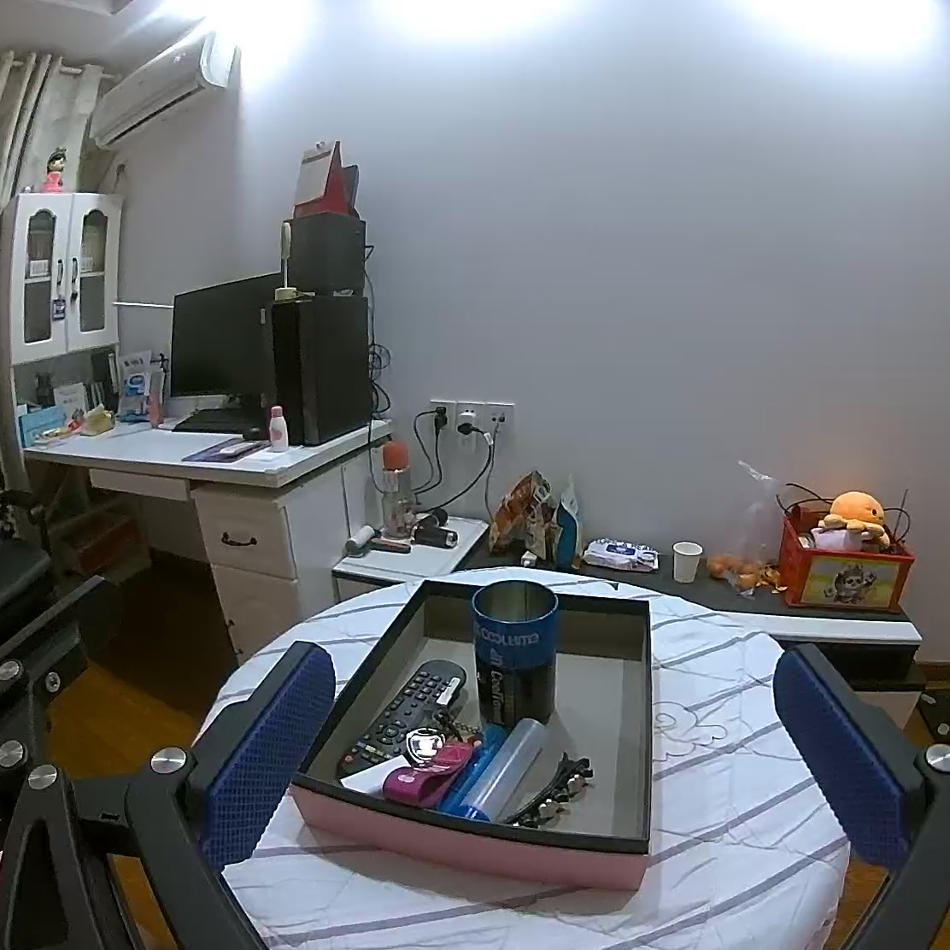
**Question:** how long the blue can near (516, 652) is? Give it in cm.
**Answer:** 11.5 cm

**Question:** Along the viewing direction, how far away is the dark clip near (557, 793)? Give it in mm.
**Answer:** 339 mm

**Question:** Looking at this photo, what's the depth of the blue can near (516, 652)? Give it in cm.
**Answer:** 38.2 cm

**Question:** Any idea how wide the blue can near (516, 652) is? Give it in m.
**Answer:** 0.061 m

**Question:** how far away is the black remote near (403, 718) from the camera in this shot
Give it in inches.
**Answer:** 15.9 in

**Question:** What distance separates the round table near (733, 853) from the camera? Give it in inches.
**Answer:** 11.4 in

